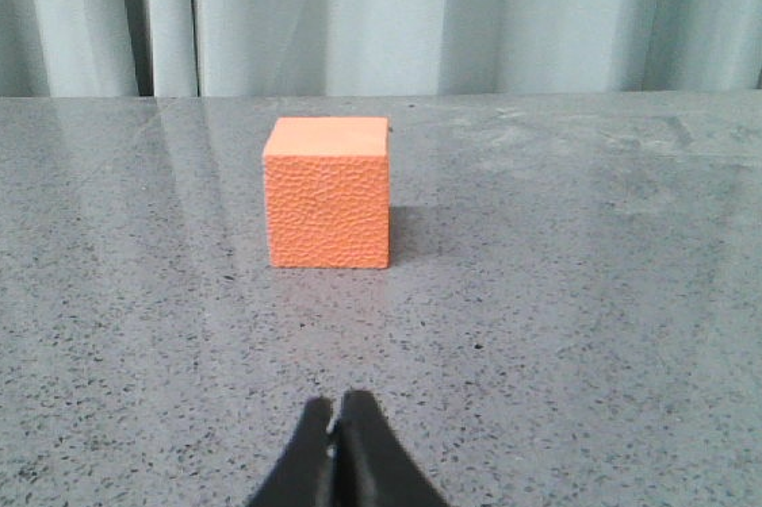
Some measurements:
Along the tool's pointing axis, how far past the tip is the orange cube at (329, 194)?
~8.2in
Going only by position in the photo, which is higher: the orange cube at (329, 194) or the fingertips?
the orange cube at (329, 194)
